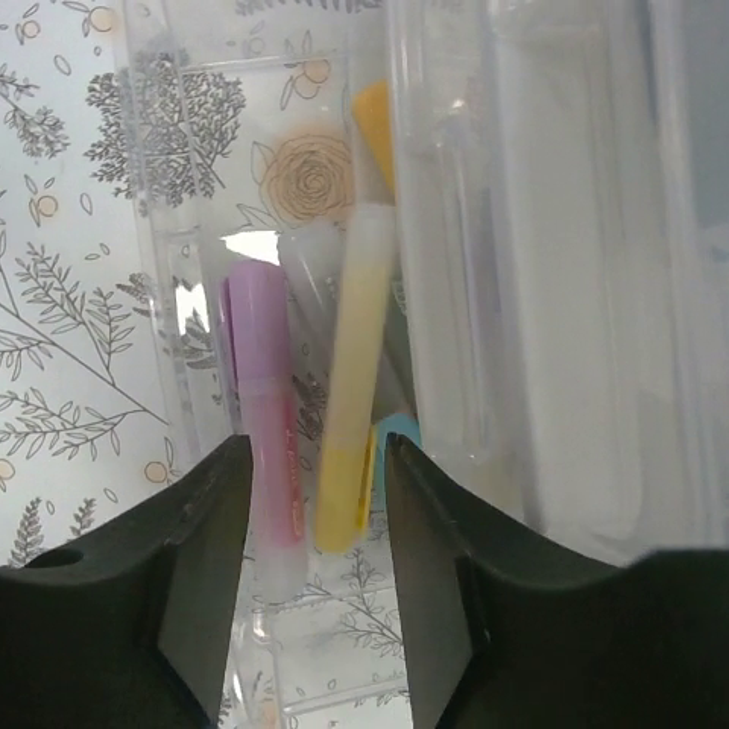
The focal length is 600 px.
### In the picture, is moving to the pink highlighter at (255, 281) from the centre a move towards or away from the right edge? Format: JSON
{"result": "away from"}

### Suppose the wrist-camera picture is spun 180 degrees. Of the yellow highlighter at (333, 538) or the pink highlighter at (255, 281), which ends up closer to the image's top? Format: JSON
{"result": "the yellow highlighter"}

